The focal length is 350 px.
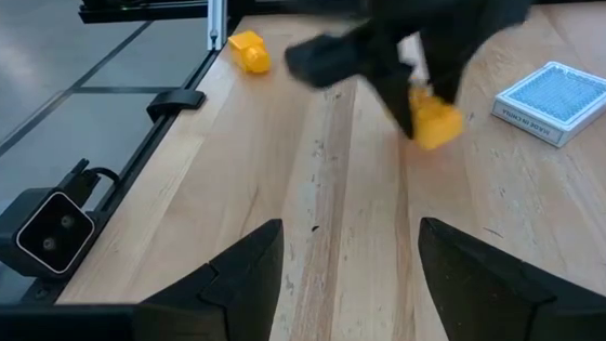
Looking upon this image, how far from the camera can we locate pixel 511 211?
24.0cm

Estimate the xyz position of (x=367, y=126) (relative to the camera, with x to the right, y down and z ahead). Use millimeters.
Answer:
(60, -41, 324)

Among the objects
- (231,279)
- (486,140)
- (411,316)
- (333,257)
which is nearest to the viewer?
(231,279)

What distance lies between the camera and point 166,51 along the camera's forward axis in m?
2.252

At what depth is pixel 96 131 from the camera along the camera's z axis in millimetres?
1717

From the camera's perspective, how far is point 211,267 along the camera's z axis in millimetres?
72

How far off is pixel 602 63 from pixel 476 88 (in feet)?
0.459

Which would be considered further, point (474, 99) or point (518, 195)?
point (474, 99)

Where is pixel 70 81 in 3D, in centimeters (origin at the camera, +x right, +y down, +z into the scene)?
(-136.5, -52.2, 210.7)

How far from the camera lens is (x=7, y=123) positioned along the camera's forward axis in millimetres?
1869

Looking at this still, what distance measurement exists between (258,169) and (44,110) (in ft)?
6.913

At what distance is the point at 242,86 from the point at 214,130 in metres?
0.079

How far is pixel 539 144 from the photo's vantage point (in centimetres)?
28.1

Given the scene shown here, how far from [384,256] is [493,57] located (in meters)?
0.284

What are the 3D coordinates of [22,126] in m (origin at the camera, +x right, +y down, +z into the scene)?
(-1.426, -0.225, 1.828)

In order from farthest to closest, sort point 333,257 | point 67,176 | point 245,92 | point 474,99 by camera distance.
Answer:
point 245,92
point 474,99
point 67,176
point 333,257

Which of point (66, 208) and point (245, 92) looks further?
point (245, 92)

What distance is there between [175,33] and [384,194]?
2.560m

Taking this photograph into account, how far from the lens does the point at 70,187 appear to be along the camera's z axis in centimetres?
25.6

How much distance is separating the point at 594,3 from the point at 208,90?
1.664 ft

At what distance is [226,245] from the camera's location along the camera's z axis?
251 mm

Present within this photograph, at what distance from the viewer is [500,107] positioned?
11.86 inches

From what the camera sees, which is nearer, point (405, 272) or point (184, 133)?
point (405, 272)
